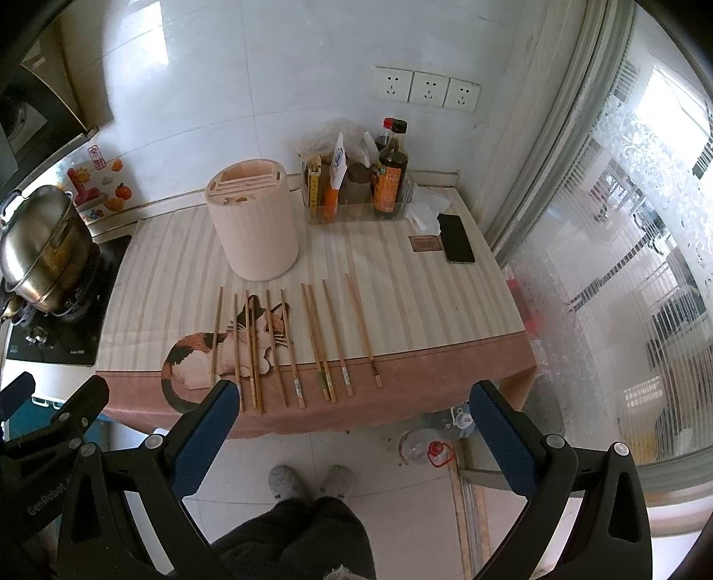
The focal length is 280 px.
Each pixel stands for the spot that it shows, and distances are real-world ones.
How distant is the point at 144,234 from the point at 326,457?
105.7 centimetres

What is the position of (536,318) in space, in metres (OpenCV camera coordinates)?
(0.480, 0.038, 0.612)

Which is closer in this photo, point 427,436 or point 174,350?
point 174,350

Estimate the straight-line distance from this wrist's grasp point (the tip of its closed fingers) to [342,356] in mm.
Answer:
339

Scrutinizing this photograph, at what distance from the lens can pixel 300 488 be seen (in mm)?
903

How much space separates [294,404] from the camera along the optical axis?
0.417m

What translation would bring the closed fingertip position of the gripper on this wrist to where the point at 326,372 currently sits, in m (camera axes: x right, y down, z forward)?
(-0.048, 0.077, 0.316)

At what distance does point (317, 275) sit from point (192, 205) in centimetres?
44.2

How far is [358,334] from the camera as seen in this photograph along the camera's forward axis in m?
0.488

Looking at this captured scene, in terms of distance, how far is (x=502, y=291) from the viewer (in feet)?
1.826

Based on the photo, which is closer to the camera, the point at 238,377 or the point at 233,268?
the point at 238,377

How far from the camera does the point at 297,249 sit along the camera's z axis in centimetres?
53.5

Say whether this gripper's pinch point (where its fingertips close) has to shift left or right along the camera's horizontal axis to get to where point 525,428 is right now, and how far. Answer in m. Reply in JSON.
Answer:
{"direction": "right", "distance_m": 0.057}

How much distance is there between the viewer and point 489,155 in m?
0.582

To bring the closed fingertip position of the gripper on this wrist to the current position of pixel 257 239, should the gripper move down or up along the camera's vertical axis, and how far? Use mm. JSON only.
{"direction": "up", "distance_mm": 145}

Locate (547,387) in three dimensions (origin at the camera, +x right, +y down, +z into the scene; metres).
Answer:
(0.504, 0.218, 0.567)

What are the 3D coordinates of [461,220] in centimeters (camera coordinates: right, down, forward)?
(27.8, -21.9, 65.5)

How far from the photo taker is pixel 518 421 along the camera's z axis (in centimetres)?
7.7

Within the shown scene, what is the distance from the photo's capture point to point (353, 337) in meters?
0.485

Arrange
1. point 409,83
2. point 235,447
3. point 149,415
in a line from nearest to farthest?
point 149,415 < point 409,83 < point 235,447

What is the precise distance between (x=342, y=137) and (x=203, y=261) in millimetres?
405

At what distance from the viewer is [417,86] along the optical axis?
1.479ft

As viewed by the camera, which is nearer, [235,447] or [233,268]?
[233,268]

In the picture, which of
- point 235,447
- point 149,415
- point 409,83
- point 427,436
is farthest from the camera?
point 235,447

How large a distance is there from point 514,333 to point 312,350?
41.4 cm

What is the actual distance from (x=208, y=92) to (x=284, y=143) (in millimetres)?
231

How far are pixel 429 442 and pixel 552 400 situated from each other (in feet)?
1.558
